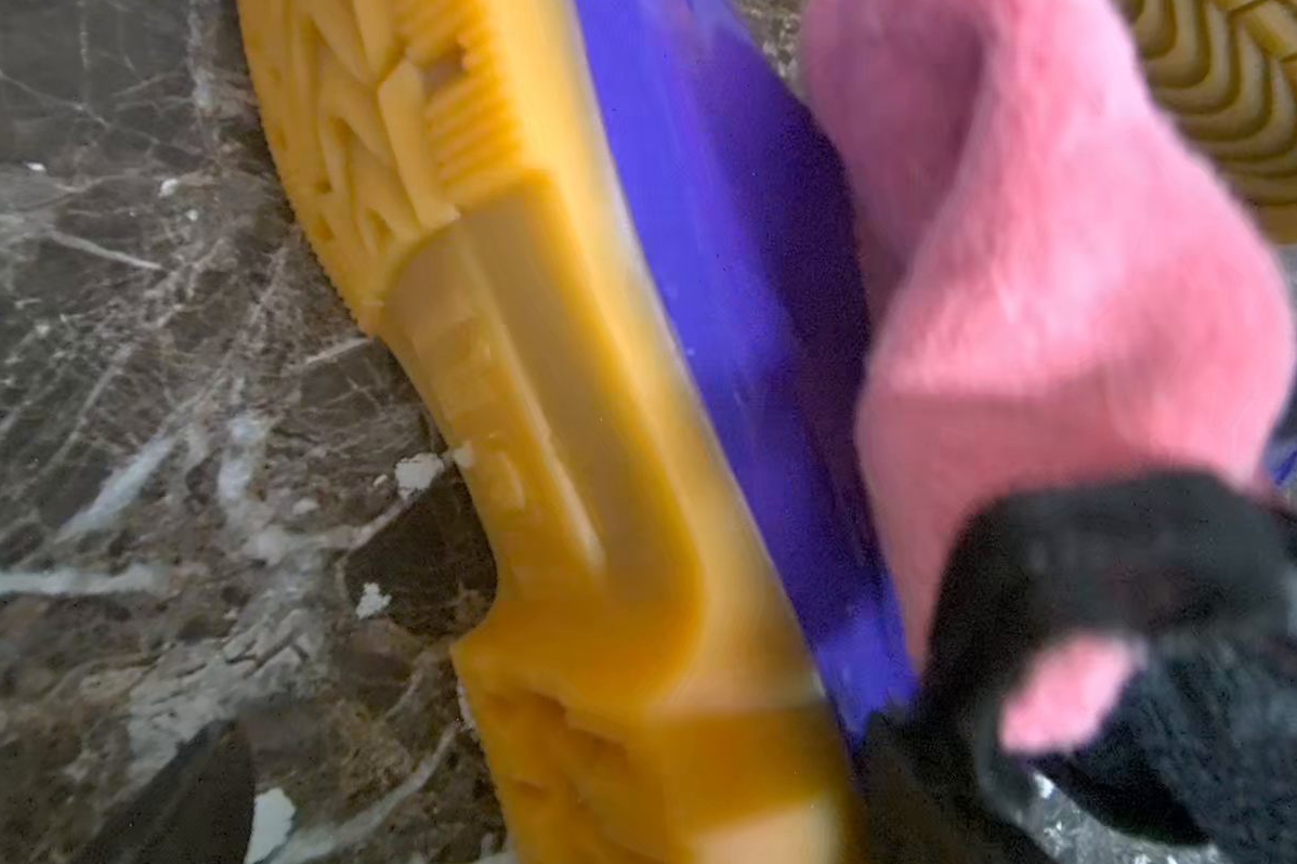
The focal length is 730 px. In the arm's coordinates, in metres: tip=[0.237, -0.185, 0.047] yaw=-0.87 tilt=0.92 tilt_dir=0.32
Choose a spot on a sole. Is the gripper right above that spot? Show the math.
Sole: pixel (1291, 54)
Where the gripper would land: (549, 760)
Error right in the image ≈ 0.238 m
Error up in the image ≈ 0.169 m
Image right, in the arm's axes = (cos(yaw), sin(yaw)) = (cos(-0.87), sin(-0.87)) = (0.645, -0.764)
Image up, in the arm's axes = (-sin(yaw), cos(yaw)) = (0.764, 0.645)
Move = error right · image right + error up · image up = 0.238 · (0.645, -0.764) + 0.169 · (0.764, 0.645) = (0.283, -0.073) m
Goal = tip + move = (0.237, -0.185) + (0.283, -0.073) = (0.520, -0.258) m
Length of the move = √(0.283² + (-0.073)²) = 0.292 m
Lined up (within 0.02 m)? 0.292 ≥ 0.02, so no
